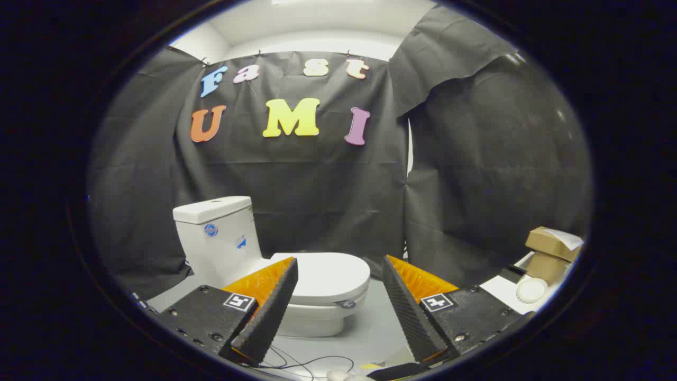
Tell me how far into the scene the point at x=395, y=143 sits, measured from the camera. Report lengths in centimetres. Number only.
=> 108.6
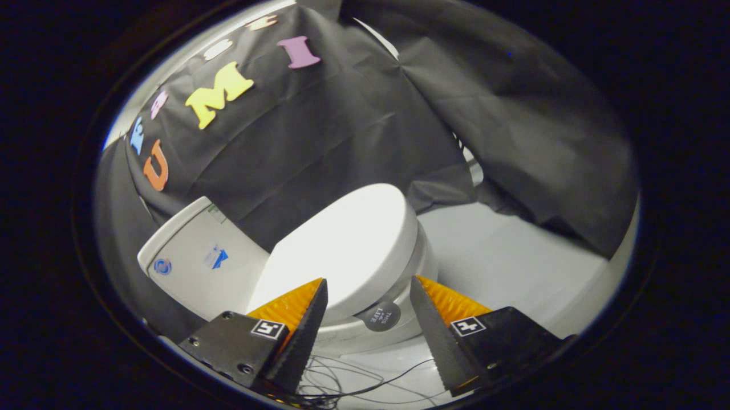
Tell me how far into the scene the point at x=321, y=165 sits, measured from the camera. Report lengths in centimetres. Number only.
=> 93.0
